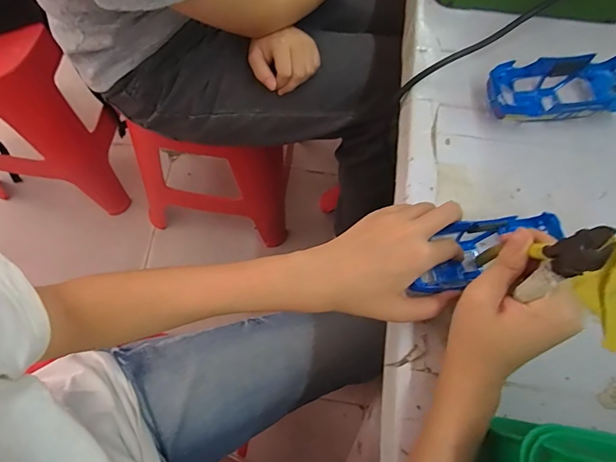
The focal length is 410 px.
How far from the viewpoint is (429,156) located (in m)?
0.39

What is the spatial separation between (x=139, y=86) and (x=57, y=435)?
406mm

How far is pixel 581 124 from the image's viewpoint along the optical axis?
15.97 inches

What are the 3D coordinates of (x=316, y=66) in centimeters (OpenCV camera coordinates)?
(0.9, -20.4, 51.4)

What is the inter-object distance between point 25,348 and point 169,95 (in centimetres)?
37.5

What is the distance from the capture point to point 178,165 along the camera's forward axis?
1.15 metres

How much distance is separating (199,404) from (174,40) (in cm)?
44.8

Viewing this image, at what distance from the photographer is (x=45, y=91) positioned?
2.449 ft

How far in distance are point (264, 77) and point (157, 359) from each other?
1.196ft

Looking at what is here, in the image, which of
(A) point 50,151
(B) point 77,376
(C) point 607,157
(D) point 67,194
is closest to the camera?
(C) point 607,157

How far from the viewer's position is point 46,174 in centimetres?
92.3

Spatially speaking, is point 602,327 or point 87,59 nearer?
point 602,327

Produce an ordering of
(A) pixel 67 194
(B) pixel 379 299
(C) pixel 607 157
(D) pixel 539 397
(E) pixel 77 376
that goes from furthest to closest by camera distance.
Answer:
(A) pixel 67 194 → (E) pixel 77 376 → (C) pixel 607 157 → (D) pixel 539 397 → (B) pixel 379 299

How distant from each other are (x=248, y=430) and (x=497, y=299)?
0.37 metres

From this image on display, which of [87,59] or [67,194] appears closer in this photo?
[87,59]

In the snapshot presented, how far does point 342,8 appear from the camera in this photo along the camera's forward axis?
587mm

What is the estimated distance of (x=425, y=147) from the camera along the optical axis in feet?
1.28

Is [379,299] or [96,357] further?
[96,357]

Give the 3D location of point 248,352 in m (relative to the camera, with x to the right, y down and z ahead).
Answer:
(-0.073, 0.148, 0.501)

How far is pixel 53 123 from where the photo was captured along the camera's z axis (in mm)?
819

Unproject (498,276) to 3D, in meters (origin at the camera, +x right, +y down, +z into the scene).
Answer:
(0.122, 0.029, 0.273)

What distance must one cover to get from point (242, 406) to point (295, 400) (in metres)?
0.08

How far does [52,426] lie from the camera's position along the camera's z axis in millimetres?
313
